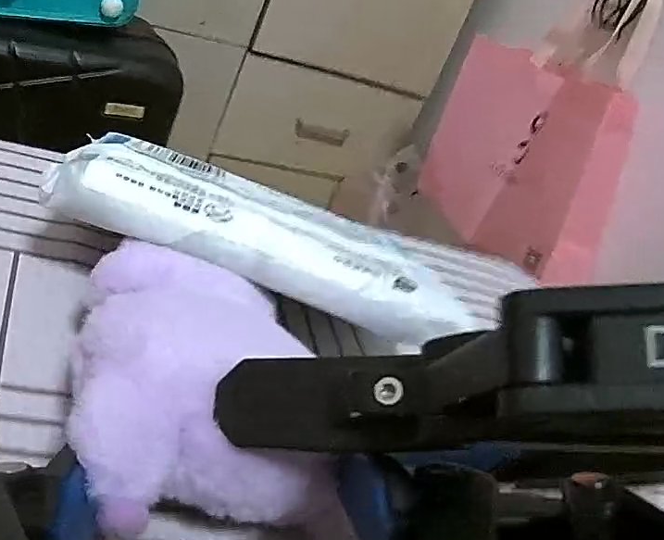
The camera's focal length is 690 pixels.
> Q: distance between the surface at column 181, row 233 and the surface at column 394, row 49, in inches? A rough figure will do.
40 in
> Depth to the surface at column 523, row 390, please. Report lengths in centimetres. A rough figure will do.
9 cm
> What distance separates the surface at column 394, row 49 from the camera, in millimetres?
1132 mm
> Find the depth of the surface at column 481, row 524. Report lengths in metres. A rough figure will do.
0.09 m
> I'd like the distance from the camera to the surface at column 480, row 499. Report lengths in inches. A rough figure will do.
4 in
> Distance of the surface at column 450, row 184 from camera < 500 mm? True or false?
False
